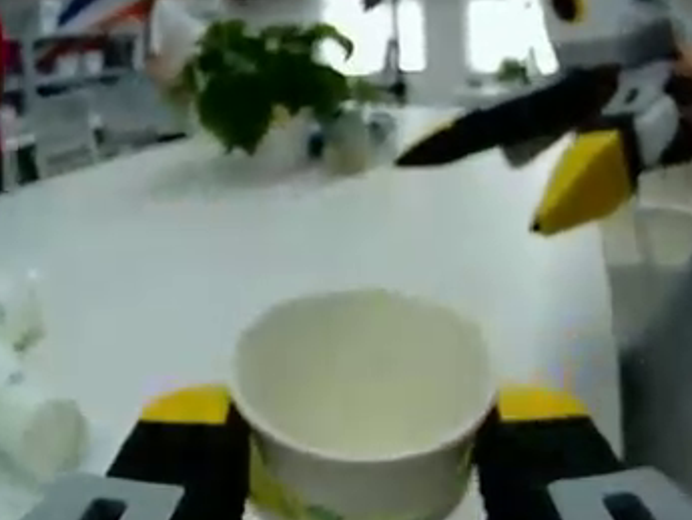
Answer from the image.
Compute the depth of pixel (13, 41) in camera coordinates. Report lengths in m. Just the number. 3.33
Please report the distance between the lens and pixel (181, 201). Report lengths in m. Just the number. 0.66
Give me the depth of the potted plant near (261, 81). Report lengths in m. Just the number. 0.66
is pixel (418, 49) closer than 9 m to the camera Yes.
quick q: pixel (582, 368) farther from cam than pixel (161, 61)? No.
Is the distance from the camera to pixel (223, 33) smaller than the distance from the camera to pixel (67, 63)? Yes.
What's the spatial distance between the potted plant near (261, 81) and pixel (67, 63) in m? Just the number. 5.14
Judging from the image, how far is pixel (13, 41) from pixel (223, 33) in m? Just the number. 4.90
